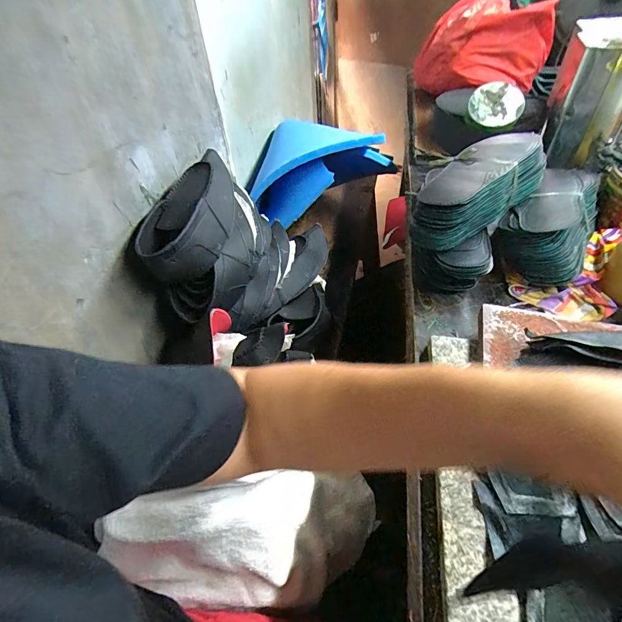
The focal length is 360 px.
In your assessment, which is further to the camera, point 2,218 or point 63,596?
point 2,218

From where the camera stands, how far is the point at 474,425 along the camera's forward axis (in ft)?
0.53

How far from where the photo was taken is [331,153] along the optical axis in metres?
0.82

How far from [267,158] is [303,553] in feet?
3.17

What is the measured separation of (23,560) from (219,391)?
0.12 meters

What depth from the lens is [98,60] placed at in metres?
0.53

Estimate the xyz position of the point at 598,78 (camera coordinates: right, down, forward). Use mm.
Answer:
(506, -409, 630)

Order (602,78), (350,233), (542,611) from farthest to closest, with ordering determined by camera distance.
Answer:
(350,233)
(602,78)
(542,611)

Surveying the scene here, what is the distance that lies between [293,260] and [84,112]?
45.0cm

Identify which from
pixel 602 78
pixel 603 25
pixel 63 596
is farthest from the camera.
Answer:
pixel 603 25

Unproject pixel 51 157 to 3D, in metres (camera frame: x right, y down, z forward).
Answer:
(-0.337, -0.199, 0.465)

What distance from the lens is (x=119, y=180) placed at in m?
0.58

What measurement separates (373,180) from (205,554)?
1.15 metres

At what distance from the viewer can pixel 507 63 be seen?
913mm

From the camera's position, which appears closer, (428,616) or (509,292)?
(428,616)

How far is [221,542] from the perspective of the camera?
42.5 centimetres

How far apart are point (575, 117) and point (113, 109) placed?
0.81 metres

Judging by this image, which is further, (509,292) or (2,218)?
(509,292)

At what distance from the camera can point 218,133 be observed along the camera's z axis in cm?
86.4

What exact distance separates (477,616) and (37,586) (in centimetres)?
27.5

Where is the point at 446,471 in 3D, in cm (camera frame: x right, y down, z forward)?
(12.3, 14.5, 32.4)

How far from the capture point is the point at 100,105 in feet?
1.71

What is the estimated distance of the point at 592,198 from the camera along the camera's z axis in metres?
0.54
